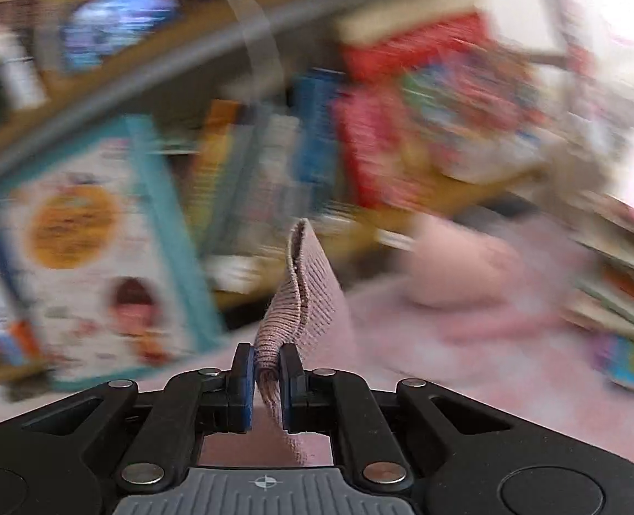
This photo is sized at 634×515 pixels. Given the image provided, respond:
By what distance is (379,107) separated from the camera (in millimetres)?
473

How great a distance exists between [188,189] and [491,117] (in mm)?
373

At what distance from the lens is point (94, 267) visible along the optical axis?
1.368 feet

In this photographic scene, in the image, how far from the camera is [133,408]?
0.255ft

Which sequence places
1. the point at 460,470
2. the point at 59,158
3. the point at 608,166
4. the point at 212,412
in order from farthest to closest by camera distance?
the point at 59,158, the point at 608,166, the point at 212,412, the point at 460,470

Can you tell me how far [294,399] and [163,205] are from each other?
1.185ft

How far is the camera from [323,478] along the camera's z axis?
0.06 metres

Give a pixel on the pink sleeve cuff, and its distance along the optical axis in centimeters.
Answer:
(309, 285), 15.6 centimeters

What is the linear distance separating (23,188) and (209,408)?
1.556ft

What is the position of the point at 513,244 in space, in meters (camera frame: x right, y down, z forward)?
(0.220, -0.014, 0.422)

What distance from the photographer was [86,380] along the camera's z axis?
43.6cm

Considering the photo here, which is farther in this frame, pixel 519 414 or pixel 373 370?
pixel 373 370

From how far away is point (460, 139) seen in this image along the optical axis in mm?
460

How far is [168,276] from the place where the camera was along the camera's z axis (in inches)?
16.43

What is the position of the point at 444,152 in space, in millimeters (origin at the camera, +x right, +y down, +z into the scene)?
(161, -128, 482)

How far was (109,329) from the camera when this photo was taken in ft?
1.40

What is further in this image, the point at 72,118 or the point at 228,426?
the point at 72,118

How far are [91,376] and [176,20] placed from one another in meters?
0.42
